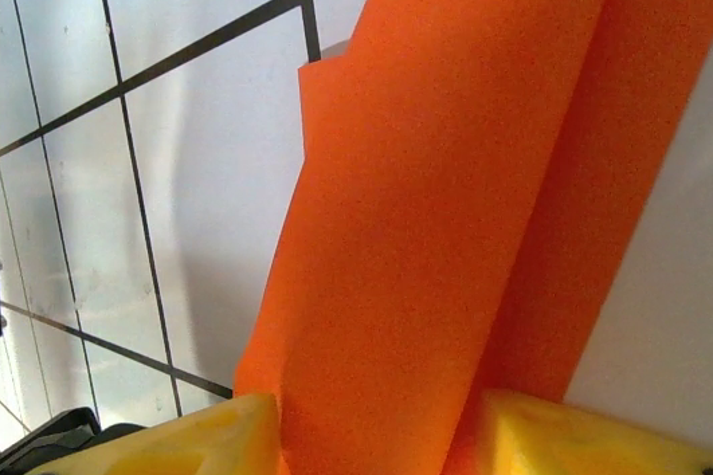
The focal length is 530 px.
the paper at (471, 165) vertical offset from gripper line, end-effector frame: Up by 1.8 in.
side offset from the fingertips to the paper at (471, 165): Right by 0.5 in.
